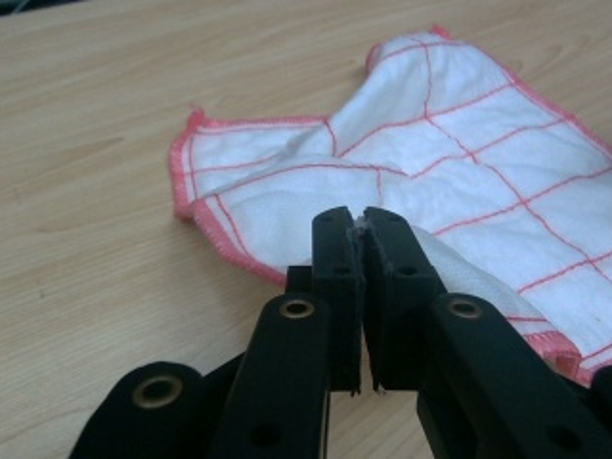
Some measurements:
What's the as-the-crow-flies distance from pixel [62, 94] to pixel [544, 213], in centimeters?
31.6
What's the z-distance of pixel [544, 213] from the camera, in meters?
0.225
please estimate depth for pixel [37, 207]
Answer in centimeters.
22.6
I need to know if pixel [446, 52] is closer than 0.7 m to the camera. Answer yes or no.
yes
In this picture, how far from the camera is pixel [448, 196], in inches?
9.0
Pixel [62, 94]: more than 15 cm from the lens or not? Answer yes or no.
yes
